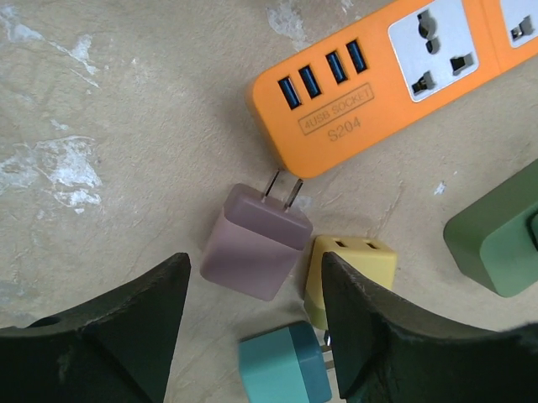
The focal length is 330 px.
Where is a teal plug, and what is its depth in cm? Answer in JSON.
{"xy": [282, 369], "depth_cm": 17.1}
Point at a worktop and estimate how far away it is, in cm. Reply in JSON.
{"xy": [126, 126], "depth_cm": 15.3}
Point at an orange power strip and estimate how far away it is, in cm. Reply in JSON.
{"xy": [378, 75], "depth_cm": 13.5}
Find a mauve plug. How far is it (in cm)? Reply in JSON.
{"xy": [256, 248], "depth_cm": 15.1}
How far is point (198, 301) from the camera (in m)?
0.183
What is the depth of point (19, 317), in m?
0.169
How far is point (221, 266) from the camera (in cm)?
15.2
